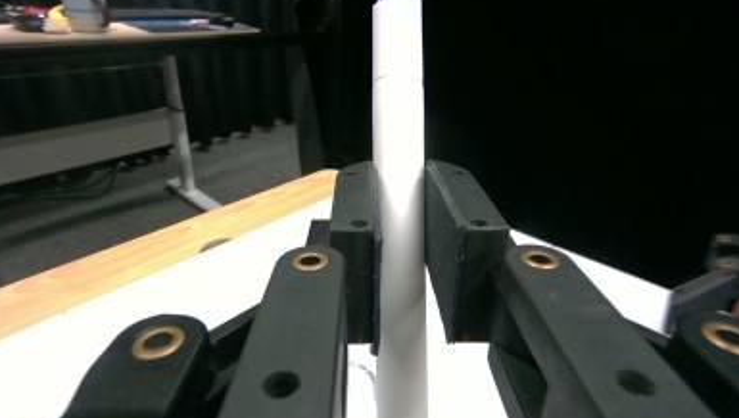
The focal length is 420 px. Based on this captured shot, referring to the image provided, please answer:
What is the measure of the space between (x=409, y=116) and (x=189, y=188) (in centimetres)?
178.1

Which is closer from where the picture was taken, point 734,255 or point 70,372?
point 734,255

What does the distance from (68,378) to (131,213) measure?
1552 millimetres

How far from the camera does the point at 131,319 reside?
12.75 inches

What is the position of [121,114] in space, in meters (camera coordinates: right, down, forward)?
(-1.060, -0.407, 1.771)

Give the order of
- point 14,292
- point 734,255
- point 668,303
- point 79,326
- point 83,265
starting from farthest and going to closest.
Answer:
point 83,265 > point 14,292 > point 79,326 > point 734,255 > point 668,303

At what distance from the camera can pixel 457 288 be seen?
0.077m

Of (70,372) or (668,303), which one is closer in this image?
(668,303)

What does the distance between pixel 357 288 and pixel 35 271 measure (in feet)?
5.334

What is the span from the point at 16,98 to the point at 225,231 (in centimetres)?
155.7

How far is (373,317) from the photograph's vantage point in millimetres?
80

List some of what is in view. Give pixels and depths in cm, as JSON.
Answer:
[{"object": "white marker pen", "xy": [400, 208], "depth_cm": 9.3}]

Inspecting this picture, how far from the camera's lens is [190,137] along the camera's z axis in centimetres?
215.8

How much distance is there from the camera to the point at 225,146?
2.286m

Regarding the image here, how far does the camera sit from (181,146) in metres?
1.630

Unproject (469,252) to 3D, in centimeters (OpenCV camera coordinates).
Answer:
(1.8, 0.8, 7.5)

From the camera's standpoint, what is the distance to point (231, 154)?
2.174 m

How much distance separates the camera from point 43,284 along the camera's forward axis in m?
0.376
